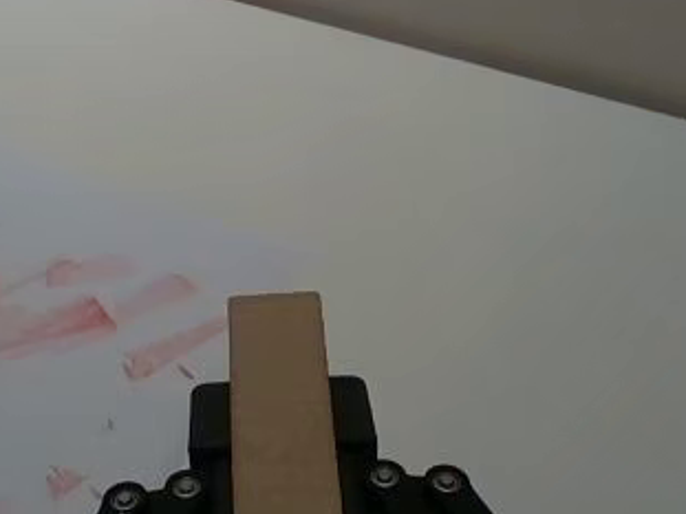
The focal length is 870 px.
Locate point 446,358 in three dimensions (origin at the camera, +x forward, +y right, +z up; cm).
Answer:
(30.6, 3.4, -3.4)

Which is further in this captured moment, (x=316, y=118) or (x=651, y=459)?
(x=316, y=118)

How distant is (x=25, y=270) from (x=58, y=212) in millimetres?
28

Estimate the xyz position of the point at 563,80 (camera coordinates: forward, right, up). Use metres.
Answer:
(0.397, 0.098, 0.080)

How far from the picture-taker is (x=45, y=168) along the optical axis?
0.343 metres

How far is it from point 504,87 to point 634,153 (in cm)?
6.2

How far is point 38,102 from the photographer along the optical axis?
0.366 metres

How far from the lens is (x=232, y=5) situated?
0.423 meters

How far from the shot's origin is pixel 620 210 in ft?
1.142

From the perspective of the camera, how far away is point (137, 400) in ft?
0.945

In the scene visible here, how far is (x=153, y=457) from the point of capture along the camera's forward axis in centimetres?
27.6

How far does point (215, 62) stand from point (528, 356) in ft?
0.631

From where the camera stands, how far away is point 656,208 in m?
0.350

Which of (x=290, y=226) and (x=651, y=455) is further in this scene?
(x=290, y=226)

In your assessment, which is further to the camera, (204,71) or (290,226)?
(204,71)

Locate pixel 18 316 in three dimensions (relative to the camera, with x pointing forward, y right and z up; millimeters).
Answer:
(302, -116, -21)

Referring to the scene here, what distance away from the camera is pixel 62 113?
0.364 m

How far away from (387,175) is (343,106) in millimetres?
43

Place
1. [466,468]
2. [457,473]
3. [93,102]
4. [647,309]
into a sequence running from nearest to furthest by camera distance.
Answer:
[457,473], [466,468], [647,309], [93,102]

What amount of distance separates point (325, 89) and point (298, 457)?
0.258 meters

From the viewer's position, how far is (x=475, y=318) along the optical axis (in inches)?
12.43

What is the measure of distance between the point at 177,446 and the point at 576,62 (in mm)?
239

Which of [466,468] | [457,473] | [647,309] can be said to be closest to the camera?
[457,473]
